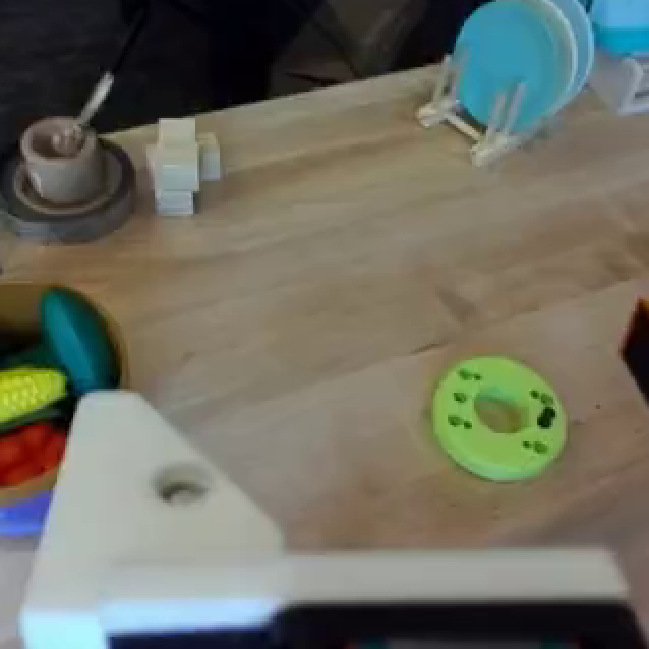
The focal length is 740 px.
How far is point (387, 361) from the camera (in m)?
0.56
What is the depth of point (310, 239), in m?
0.63
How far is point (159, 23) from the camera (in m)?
2.33
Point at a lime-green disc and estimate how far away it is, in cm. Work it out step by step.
Location: (503, 448)
Edge pixels: (450, 371), (545, 466)
Size in pixels = sqrt((545 - 450)**2 + (466 - 371)**2) = 134 px
True size ~ 8.8 cm
Distance from the camera = focal length * true size / size in pixels = 740 * 8.8 / 134 = 48.6 cm
